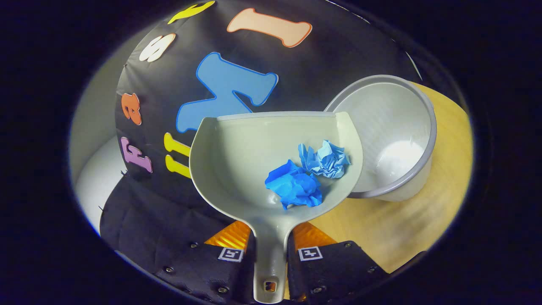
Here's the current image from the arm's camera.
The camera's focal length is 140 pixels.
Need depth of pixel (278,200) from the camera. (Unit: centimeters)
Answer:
Approximately 14.9 cm.
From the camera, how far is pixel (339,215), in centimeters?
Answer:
Approximately 45.2 cm.
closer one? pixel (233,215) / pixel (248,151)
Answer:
Pixel (233,215).
